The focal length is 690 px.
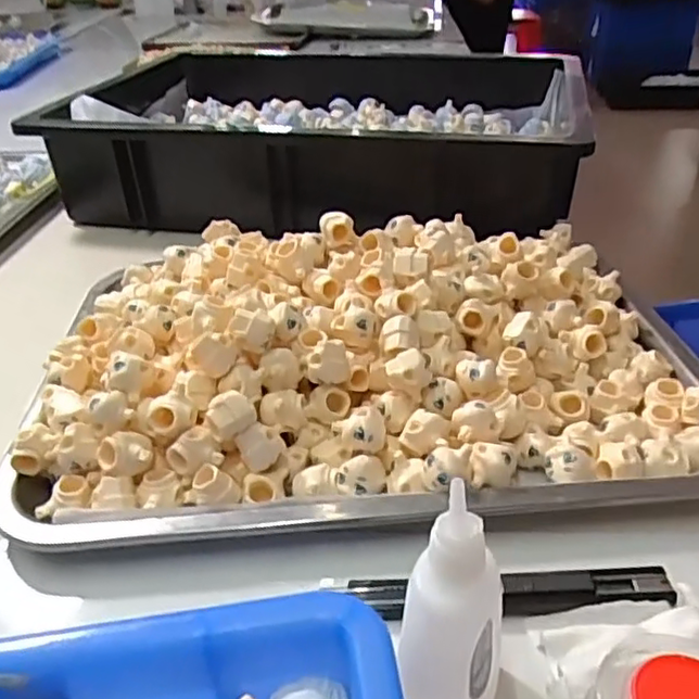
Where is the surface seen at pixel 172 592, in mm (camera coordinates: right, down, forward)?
(-72, 98, 279)

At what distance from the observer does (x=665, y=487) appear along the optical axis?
29.3 cm

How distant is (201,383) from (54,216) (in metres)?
0.364

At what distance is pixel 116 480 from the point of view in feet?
0.987

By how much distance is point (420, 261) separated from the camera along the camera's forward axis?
0.369 meters

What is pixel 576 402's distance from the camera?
0.344 metres

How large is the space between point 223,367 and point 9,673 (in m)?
0.163

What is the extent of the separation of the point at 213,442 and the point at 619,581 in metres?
0.175

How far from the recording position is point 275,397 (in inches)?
12.72

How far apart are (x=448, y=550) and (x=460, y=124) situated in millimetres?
554

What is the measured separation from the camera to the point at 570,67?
27.71 inches

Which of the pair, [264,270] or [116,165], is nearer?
[264,270]

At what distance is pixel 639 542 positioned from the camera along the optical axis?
29.2 cm

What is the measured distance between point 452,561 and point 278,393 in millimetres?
151

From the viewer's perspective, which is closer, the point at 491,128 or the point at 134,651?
the point at 134,651

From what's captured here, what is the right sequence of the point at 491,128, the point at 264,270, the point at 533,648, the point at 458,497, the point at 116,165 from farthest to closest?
the point at 491,128 → the point at 116,165 → the point at 264,270 → the point at 533,648 → the point at 458,497

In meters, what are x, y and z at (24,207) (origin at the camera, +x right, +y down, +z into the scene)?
(-0.282, -0.123, 0.597)

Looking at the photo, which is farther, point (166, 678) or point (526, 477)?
point (526, 477)

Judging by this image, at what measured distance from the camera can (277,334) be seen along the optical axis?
13.34 inches

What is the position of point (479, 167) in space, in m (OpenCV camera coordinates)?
(0.096, -0.134, 0.509)

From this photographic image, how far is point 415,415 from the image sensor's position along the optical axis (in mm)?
317

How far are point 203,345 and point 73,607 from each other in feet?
0.398

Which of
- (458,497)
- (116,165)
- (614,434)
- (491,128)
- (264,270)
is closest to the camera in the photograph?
(458,497)
